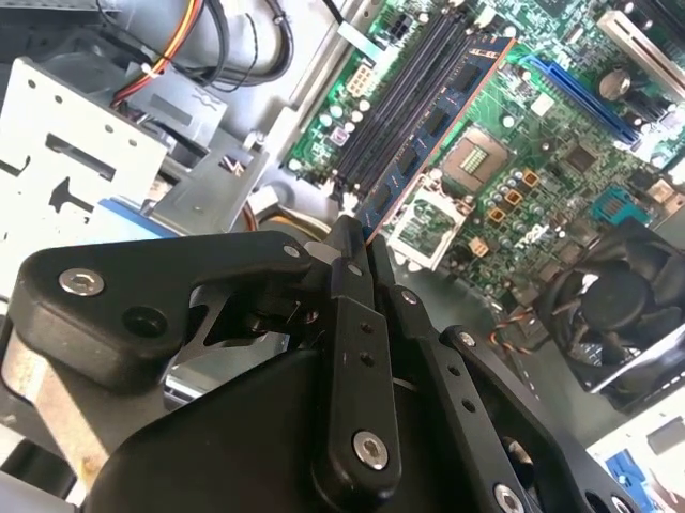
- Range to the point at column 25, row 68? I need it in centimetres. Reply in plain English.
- Approximately 15.9 cm.
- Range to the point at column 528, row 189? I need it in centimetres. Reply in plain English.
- Approximately 33.4 cm.
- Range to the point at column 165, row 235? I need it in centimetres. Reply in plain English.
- Approximately 18.7 cm.
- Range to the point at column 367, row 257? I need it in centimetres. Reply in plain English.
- Approximately 14.3 cm.
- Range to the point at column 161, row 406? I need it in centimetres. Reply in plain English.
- Approximately 6.8 cm.
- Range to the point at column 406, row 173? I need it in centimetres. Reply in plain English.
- Approximately 14.8 cm.
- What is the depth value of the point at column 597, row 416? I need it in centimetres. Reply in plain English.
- 25.9 cm.
